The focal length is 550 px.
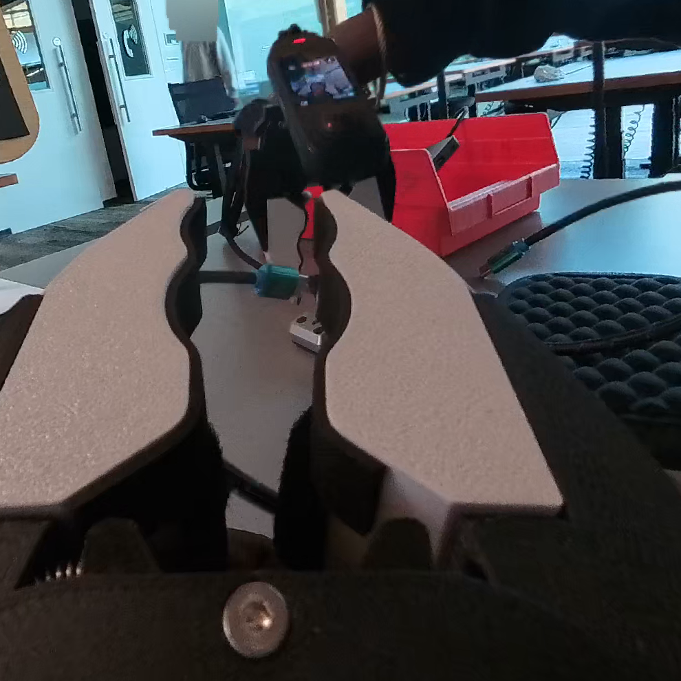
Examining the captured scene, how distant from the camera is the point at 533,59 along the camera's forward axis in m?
3.850

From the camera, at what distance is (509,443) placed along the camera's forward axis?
76mm

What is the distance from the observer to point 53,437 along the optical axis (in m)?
0.069

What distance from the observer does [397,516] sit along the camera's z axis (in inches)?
2.89

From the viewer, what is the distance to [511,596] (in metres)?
0.059

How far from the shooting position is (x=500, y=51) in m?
0.386

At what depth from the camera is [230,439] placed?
0.299 metres

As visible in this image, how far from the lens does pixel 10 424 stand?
6.9cm

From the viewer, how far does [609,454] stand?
77mm
